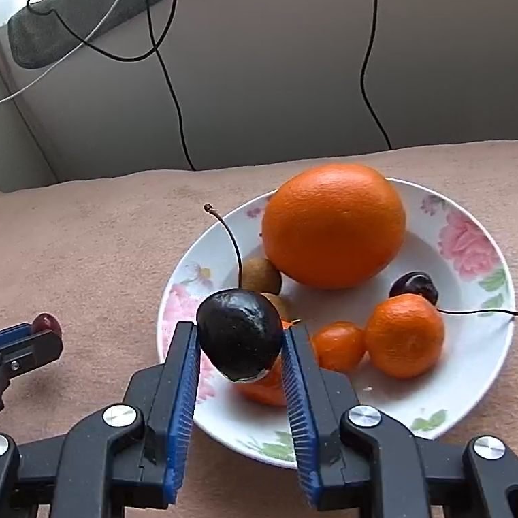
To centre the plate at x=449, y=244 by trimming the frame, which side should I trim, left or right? Left
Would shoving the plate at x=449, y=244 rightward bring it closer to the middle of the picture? No
